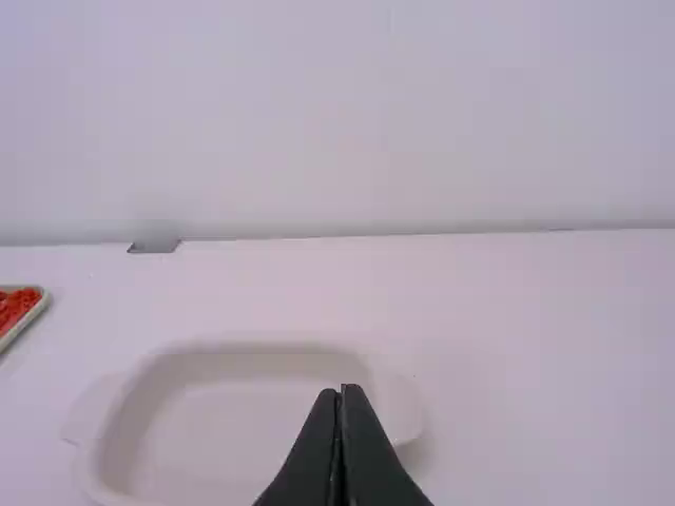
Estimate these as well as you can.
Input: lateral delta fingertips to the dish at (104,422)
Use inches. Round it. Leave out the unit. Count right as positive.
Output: -6
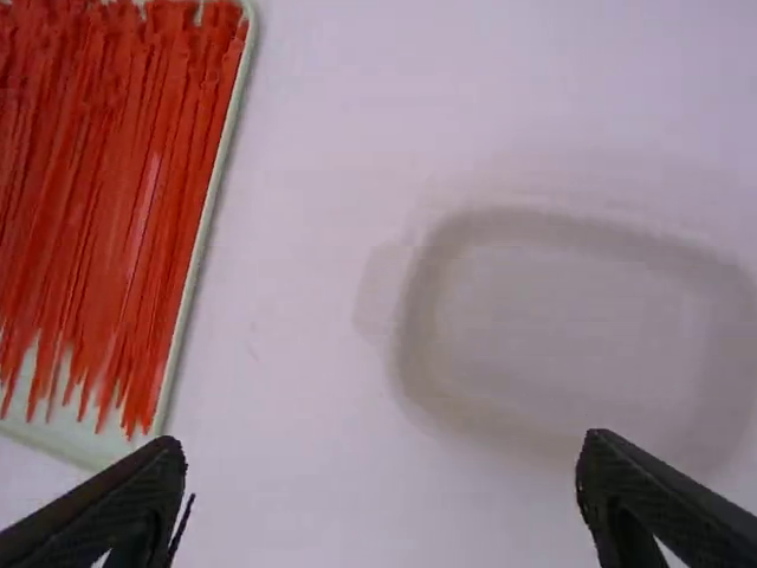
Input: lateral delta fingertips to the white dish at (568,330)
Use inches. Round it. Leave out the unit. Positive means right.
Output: +4
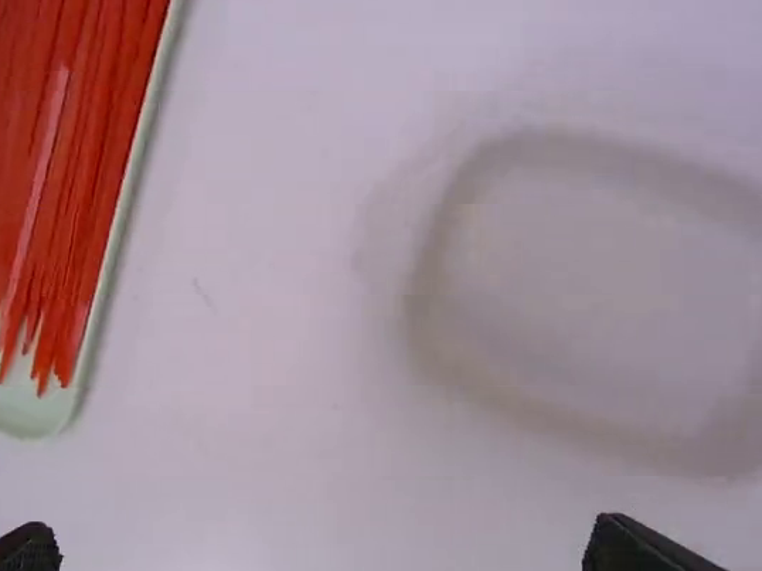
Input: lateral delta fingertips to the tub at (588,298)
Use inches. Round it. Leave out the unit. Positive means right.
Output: +5
